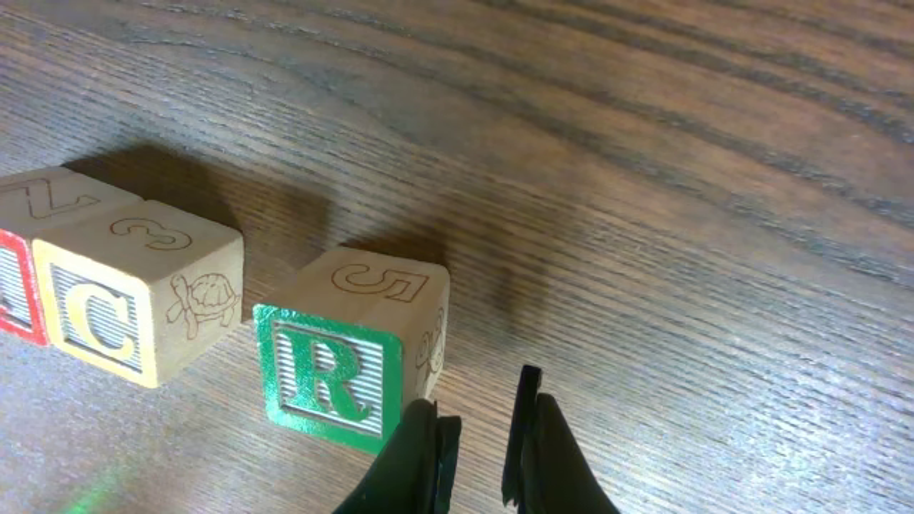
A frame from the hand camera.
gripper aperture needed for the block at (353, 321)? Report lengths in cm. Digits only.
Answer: 4.1
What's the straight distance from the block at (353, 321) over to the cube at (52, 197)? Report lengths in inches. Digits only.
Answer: 3.4
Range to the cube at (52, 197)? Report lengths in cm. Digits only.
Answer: 11.0
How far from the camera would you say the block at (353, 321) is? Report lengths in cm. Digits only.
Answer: 8.7
